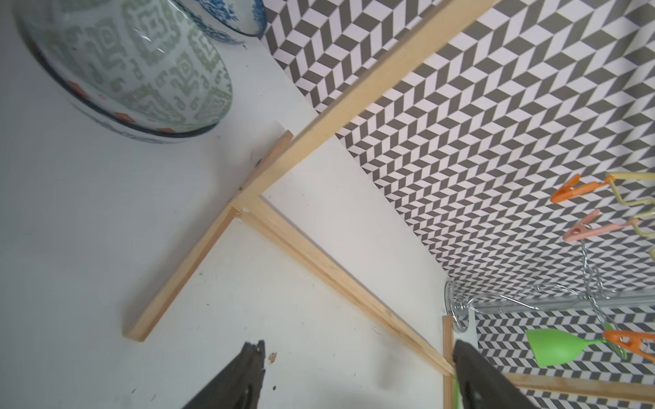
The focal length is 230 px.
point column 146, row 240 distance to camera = 203mm
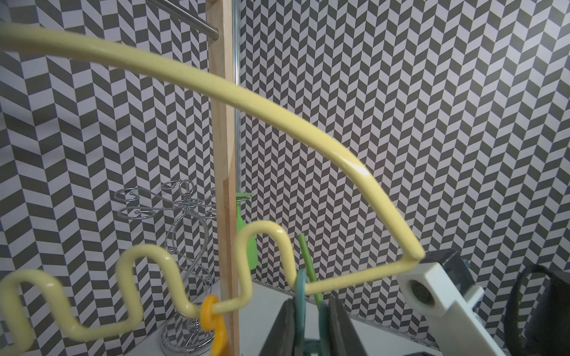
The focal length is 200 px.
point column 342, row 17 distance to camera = 498mm
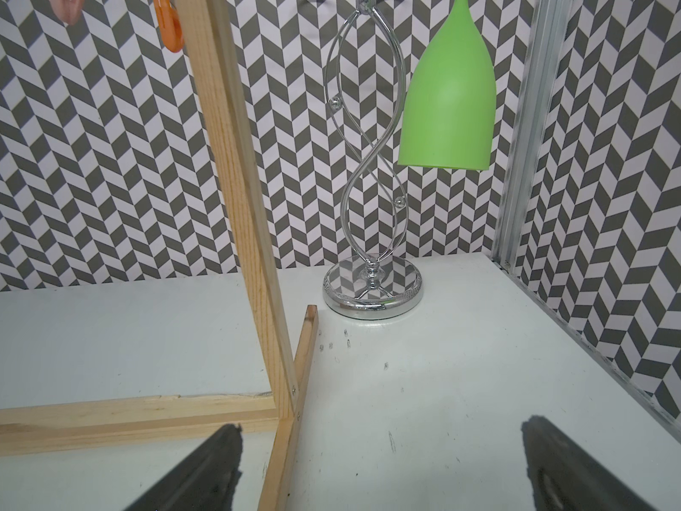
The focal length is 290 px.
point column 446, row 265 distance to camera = 459mm
